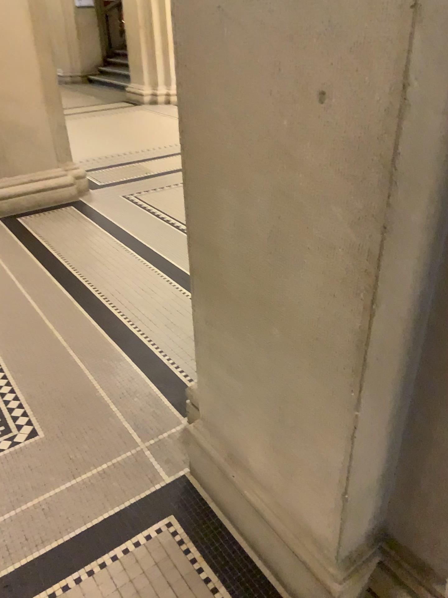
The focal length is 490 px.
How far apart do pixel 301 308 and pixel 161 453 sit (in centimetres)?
114

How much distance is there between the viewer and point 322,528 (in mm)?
1230

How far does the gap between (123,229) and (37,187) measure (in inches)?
41.3

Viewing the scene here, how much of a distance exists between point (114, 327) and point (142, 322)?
0.52ft

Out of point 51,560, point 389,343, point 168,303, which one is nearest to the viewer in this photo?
point 389,343

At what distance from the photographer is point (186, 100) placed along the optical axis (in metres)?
1.14

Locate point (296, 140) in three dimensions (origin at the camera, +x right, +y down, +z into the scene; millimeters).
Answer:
(133, -275, 896)

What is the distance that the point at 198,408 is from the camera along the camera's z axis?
64.8 inches

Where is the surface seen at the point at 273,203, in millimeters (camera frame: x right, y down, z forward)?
(102, -181, 1006)

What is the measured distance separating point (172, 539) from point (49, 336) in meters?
1.42

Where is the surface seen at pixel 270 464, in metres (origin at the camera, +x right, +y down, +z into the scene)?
(0.13, 0.47, 1.36)

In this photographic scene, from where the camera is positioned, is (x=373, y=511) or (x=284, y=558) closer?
(x=373, y=511)

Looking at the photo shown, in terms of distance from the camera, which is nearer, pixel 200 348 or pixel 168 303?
pixel 200 348

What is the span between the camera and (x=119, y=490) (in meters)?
1.78

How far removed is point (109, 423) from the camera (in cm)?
207

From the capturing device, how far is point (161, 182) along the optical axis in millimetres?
4738

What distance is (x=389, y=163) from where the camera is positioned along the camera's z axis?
29.8 inches

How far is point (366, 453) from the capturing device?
1.12m

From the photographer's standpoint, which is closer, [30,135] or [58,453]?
[58,453]

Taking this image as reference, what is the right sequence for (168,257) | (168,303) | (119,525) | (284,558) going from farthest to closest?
(168,257), (168,303), (119,525), (284,558)

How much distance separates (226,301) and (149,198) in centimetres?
334

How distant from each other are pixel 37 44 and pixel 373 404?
414 centimetres

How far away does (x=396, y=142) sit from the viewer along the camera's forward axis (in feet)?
2.45
